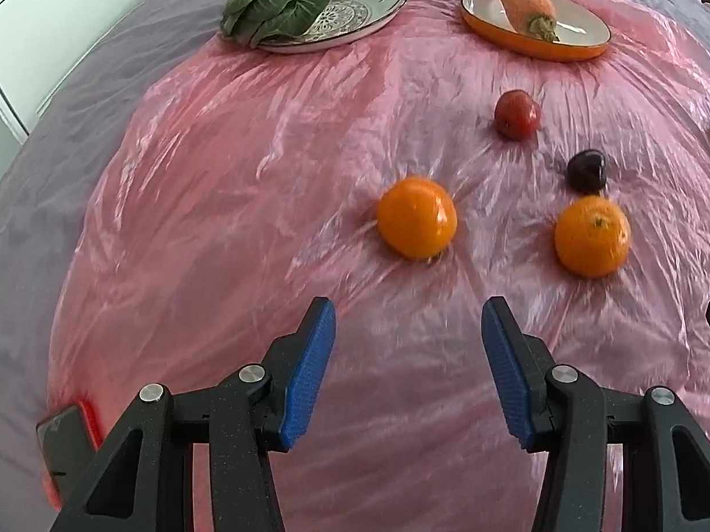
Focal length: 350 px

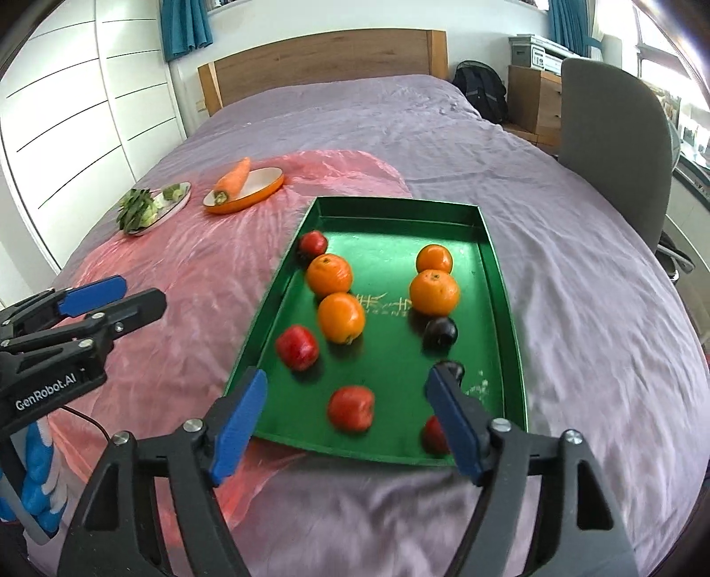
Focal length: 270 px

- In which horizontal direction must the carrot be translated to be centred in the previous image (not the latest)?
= left
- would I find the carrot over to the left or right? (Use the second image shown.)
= left
